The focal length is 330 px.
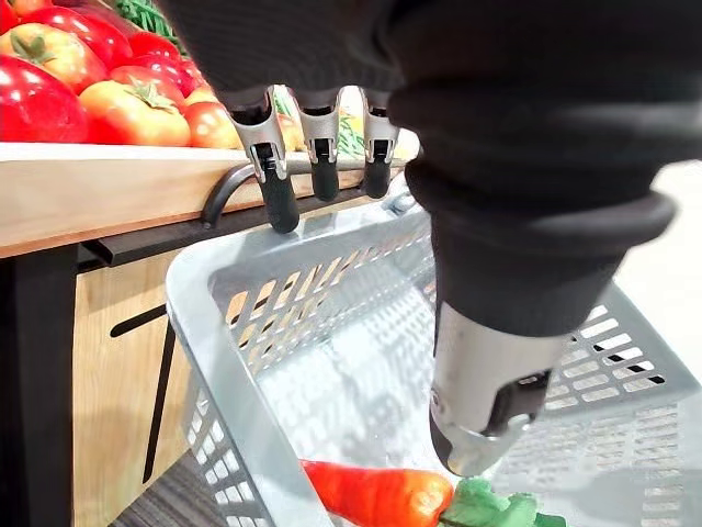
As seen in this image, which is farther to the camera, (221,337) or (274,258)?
(274,258)

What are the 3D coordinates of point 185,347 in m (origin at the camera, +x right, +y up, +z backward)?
(-0.061, -0.026, -0.116)

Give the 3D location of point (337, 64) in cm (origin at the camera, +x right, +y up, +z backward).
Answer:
(-0.5, 4.2, -6.7)

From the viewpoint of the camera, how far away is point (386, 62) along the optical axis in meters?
0.06

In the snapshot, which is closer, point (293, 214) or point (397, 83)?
point (397, 83)

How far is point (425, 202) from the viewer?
6.9cm

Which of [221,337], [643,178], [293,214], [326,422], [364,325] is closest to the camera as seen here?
[643,178]

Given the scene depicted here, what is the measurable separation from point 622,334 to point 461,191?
1.096ft

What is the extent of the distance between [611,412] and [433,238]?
0.34 m

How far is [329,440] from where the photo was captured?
0.28 meters

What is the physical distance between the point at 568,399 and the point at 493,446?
0.30m

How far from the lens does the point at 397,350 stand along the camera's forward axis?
369mm

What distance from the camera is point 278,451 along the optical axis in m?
0.11

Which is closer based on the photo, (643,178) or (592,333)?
(643,178)

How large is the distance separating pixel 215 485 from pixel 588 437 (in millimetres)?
300

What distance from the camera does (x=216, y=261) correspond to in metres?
0.14

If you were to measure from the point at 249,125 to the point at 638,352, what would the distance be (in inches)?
14.14

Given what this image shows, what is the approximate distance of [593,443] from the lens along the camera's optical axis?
28.3 cm

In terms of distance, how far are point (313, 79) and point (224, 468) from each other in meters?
0.18

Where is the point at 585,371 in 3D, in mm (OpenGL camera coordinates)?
(220, -95, -326)

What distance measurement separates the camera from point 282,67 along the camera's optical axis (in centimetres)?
7.1

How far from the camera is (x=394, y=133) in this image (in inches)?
5.79

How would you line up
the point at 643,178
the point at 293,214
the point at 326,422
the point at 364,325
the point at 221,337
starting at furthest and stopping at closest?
the point at 364,325
the point at 326,422
the point at 293,214
the point at 221,337
the point at 643,178
